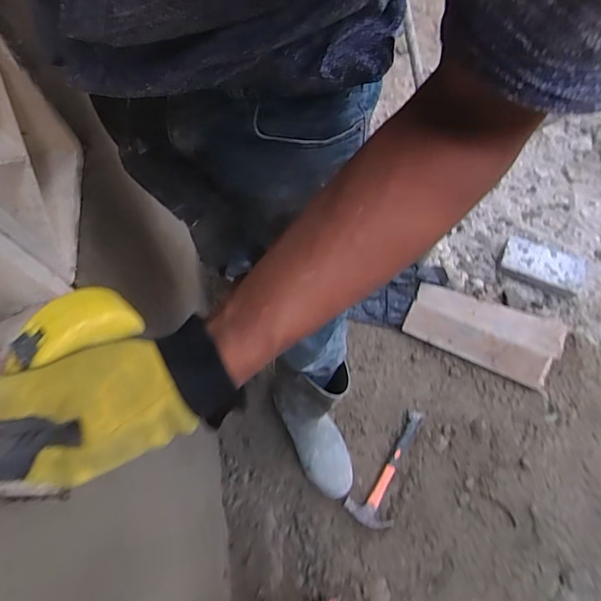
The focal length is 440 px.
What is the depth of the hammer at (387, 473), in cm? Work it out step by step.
Edges: (407, 411), (374, 529)
True size across the view ≈ 27.2 cm
Apparent size = √((407 − 374)² + (529 − 411)²) = 123 px
Depth = focal length × true size ÷ apparent size = 440 × 27.2 ÷ 123 = 97.3 cm
